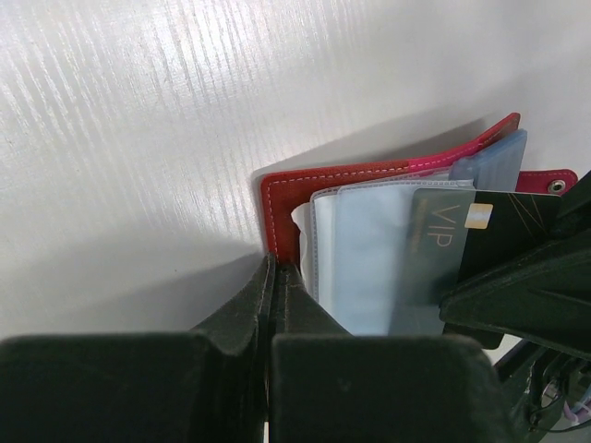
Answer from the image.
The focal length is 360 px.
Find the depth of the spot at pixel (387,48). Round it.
6 inches

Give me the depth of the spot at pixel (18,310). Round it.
4 inches

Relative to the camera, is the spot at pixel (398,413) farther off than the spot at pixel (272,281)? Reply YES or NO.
NO

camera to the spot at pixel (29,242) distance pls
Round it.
4 inches

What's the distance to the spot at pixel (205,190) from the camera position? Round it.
5 inches

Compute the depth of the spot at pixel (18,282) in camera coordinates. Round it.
4 inches

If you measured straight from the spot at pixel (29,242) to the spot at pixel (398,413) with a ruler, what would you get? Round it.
5 inches

